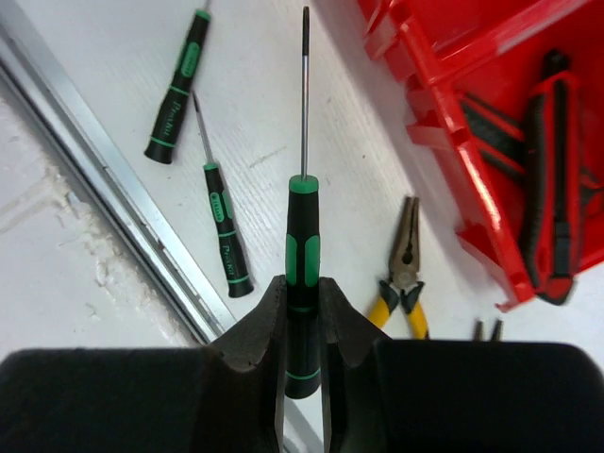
Estimate how far from the lens the point at <494, 49> is. Use cm. Answer in JSON.
Answer: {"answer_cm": 16.8}
How far off is the green-and-black screwdriver at <302, 249> from whoever took this picture, in cm? Answer in JSON.
Answer: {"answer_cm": 12.9}
Give the depth of the point at <56, 235> relative to the camera. Use cm. Answer in JSON.
Answer: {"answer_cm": 26.2}
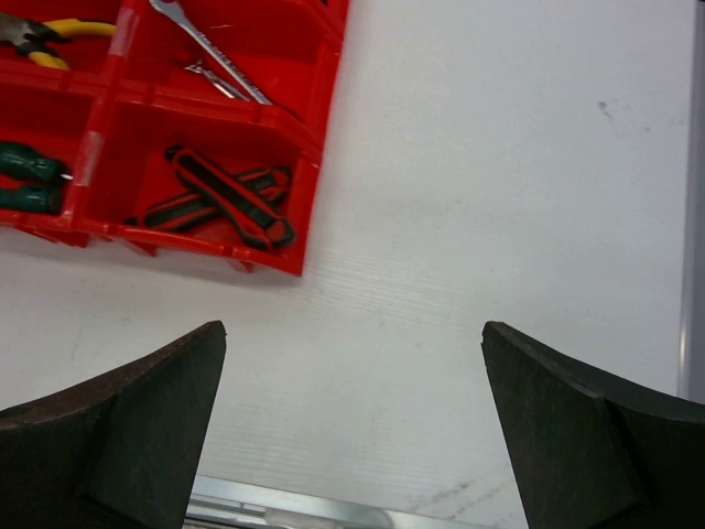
Estimate how far from the lens the rail at <329, 513> is. Use cm. Answer in JSON.
Answer: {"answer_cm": 37.5}
How far off is the point at <479, 351> from whoever took this picture, in cm? Answer in JSON.
Answer: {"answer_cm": 41.2}
Give the depth of the point at <246, 263> relative to the camera. Use cm. Answer in JSON.
Answer: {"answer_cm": 38.3}
